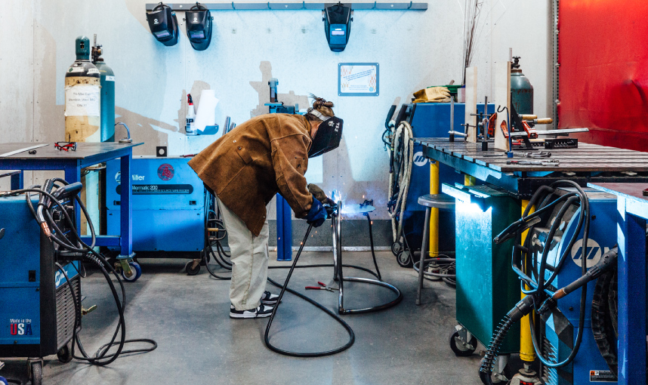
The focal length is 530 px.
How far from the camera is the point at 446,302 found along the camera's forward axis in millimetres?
3327

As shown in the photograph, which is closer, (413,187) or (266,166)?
(266,166)

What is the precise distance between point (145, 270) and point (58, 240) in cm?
202

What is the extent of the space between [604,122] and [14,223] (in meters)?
3.86

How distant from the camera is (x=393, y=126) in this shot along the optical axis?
445cm

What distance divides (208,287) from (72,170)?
1.29 m

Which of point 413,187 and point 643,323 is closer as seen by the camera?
point 643,323

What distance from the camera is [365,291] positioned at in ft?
11.6

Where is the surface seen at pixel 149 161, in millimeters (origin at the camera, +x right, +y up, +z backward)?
(-1334, 235, -4060)

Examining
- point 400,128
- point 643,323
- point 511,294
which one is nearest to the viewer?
point 643,323

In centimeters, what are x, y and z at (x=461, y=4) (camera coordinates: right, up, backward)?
(121, 166, -464)

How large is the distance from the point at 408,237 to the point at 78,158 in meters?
2.58

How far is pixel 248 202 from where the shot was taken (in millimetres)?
2921

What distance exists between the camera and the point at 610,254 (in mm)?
1513

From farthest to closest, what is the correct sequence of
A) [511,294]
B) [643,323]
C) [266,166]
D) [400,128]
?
1. [400,128]
2. [266,166]
3. [511,294]
4. [643,323]

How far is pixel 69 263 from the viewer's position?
8.16ft

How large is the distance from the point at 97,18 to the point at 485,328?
13.5 feet

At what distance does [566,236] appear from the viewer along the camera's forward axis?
169cm

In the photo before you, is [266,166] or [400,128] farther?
[400,128]

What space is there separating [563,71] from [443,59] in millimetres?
1017

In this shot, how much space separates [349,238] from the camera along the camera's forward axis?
4777 mm

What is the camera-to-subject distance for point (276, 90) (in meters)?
4.20

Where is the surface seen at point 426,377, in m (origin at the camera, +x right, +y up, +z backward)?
(0.45, -0.81, -2.31)
